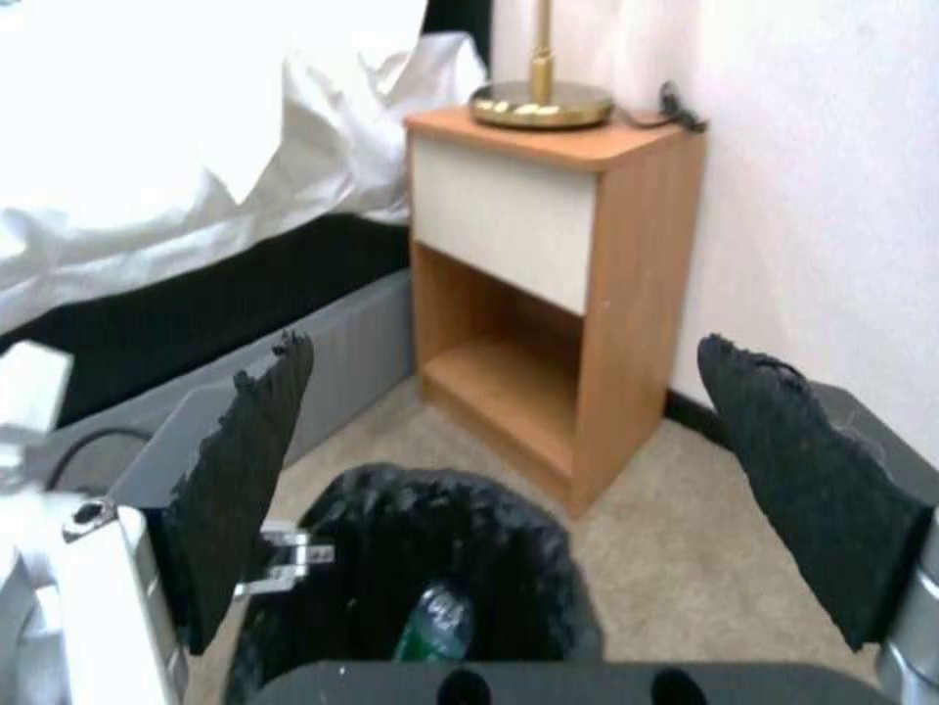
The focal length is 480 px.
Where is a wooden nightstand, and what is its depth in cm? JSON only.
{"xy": [557, 295], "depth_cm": 68.5}
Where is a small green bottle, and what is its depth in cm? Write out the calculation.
Position in the image: (436, 621)
Endpoints: (408, 617), (472, 643)
Apparent size = √((472 − 408)² + (643 − 617)²) = 69 px
True size ≈ 6.4 cm
Distance from the camera = focal length × true size ÷ apparent size = 480 × 6.4 ÷ 69 = 44.5 cm
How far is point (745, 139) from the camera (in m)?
0.767
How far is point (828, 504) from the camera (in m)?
0.085
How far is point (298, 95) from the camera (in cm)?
62.8
